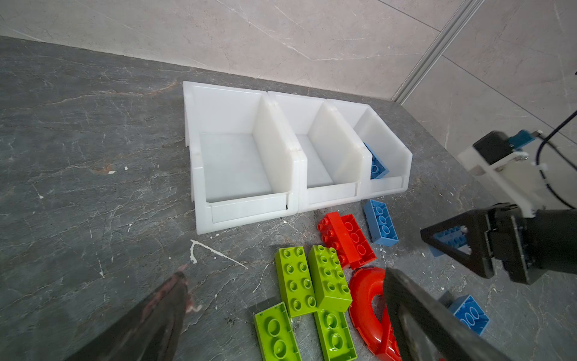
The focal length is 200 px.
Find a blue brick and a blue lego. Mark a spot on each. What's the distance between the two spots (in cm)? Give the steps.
Blue brick: pixel (379, 169), depth ≈ 36.4 cm
Blue lego: pixel (381, 228), depth ≈ 30.5 cm
Offset in the image plane ≈ 8.7 cm
Depth offset = 36.4 − 30.5 = 5.9 cm
Total distance = √(offset in the image plane² + depth offset²) = √(8.7² + 5.9²) = 10.5 cm
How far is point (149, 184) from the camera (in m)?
0.247
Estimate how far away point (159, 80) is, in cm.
37.3
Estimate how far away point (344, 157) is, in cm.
33.3
